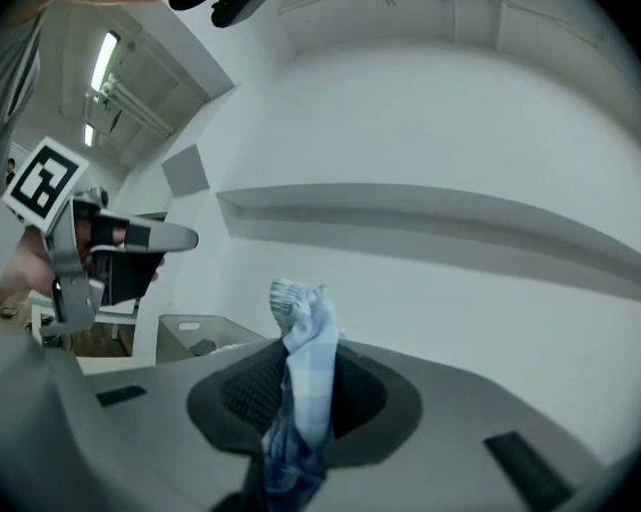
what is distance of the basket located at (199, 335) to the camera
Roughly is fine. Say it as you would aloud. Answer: Forty-six centimetres.
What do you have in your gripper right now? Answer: You are holding a blue and white piece of fabric, which looks like a sock or bunched cloth.
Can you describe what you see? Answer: A wrist view in a white-walled room shows a blue and white cloth item in the gripper, a hand holding another gripper with a square marker on the left, and a grey bin behind.
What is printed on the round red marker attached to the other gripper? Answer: The marker is square and black-and-white, not round and red.
